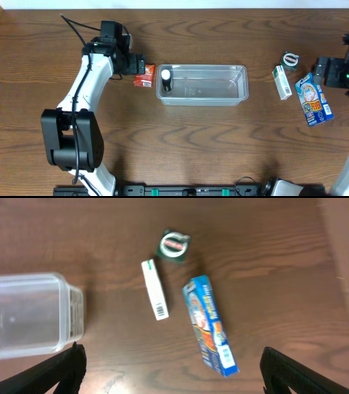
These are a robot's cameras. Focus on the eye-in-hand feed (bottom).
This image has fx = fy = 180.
**Measure the white box @ <155, 296> for me, longest side.**
It comes to about 12.1 cm.

**Find the distance between the white box @ <155, 296> and the camera.**
That's 34.8 cm.

**Quick check: width of the white box @ <155, 296>?**
About 3.0 cm across.

**Let me check the distance from the white box @ <155, 296> to the blue box @ <210, 324>.**
Close to 12.0 cm.

